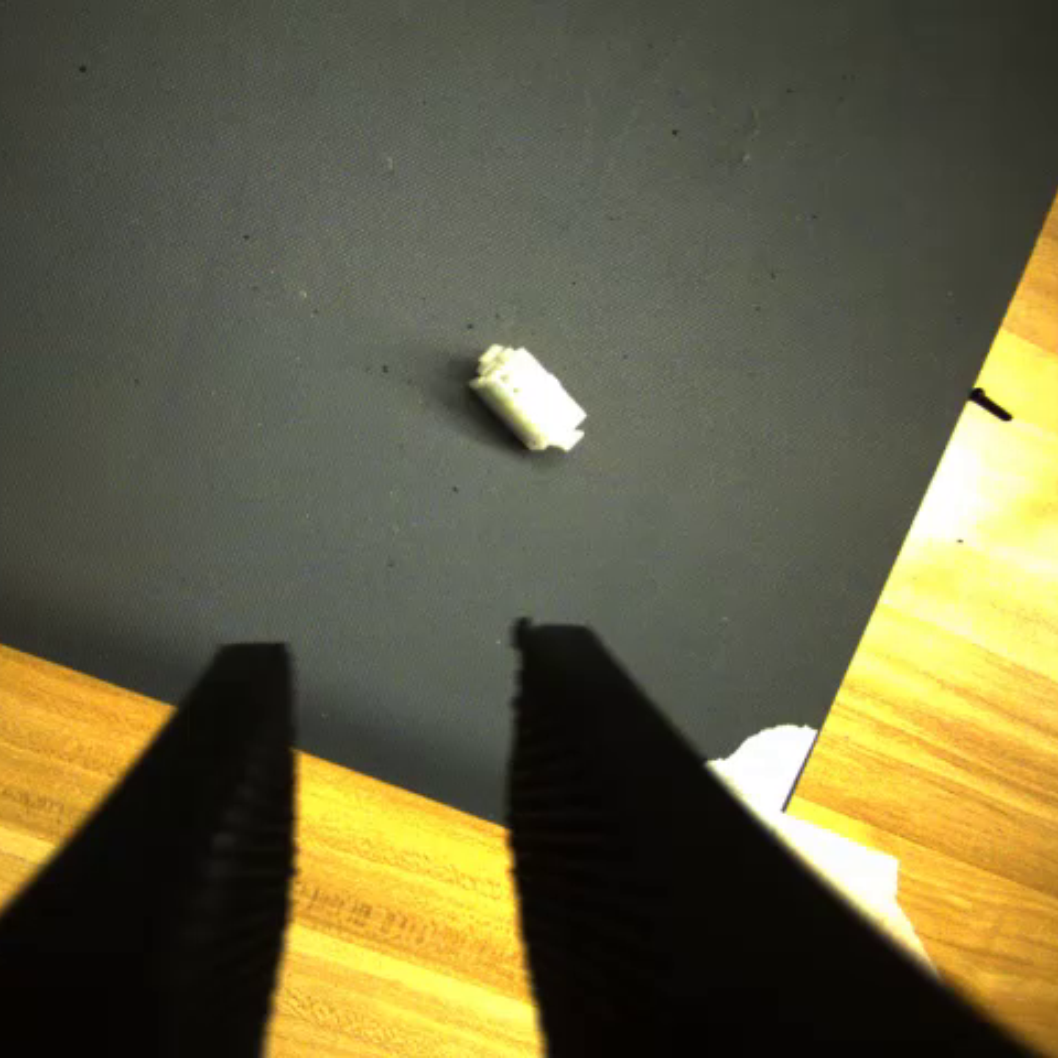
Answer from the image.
[INFO] the white terminal at (525, 395) measured length: 3 centimeters
[INFO] the white terminal at (525, 395) z-depth: 26 centimeters
